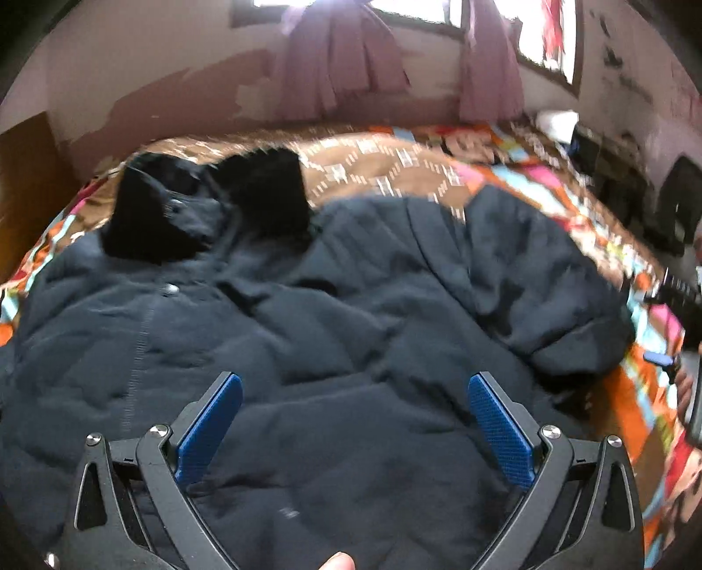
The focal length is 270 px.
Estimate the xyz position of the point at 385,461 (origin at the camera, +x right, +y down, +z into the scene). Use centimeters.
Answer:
(1.7, 8.6, 11.6)

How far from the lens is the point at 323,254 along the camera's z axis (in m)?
0.21

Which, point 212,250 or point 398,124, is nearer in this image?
point 212,250

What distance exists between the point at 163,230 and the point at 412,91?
96.3cm

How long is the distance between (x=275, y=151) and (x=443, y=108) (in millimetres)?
941

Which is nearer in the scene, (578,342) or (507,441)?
(507,441)

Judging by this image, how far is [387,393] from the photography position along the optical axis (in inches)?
5.66

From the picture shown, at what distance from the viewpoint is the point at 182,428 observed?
2.55 inches

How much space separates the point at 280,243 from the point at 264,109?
0.82m

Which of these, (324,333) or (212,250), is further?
(212,250)

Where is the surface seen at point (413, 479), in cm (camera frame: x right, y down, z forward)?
(3.0, 9.3, 10.7)

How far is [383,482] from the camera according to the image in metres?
0.11

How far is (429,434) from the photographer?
0.13m

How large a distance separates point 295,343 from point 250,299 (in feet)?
0.17

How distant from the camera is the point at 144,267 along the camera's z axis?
0.626 ft

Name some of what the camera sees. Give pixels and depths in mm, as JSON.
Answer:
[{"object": "large dark navy padded jacket", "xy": [316, 316], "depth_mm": 180}]

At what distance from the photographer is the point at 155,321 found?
0.17m

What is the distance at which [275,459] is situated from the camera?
11.8cm
